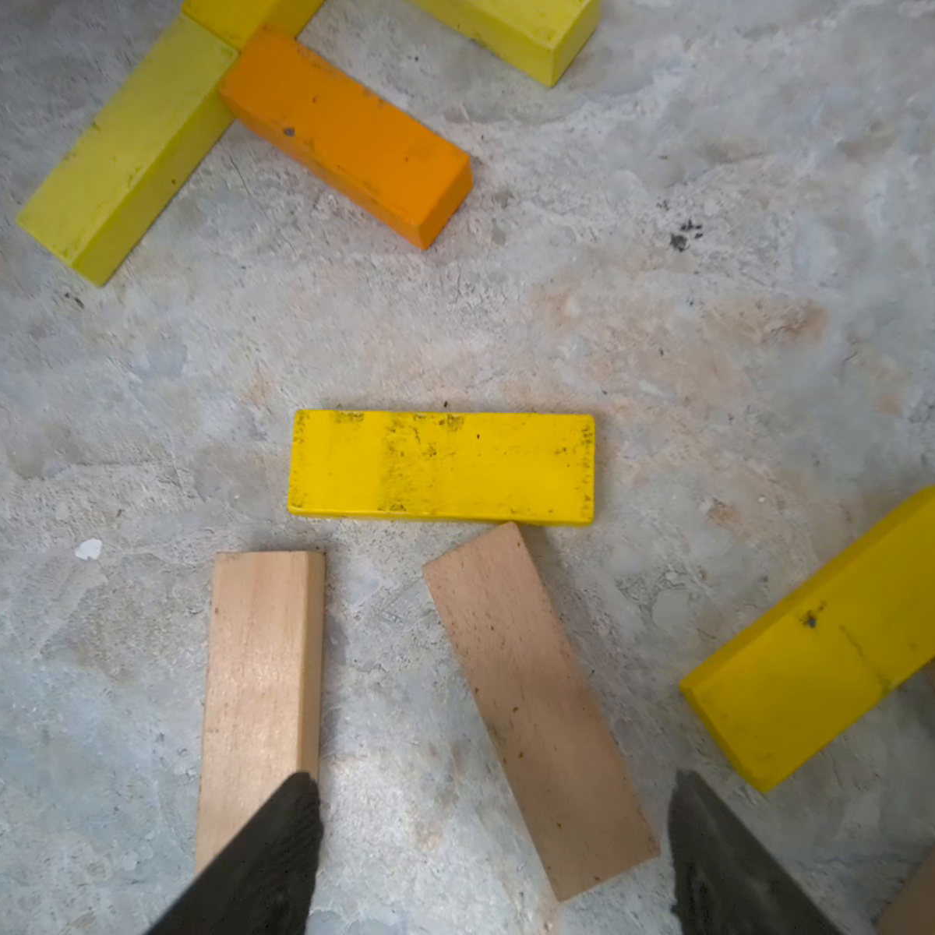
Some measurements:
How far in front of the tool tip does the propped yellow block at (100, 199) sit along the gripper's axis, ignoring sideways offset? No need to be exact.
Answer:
138 millimeters
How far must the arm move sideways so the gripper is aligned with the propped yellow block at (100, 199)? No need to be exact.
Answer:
132 millimeters to the left
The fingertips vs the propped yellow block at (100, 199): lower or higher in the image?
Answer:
lower
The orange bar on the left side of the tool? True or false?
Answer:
true
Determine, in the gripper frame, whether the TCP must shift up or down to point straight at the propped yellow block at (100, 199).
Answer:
up
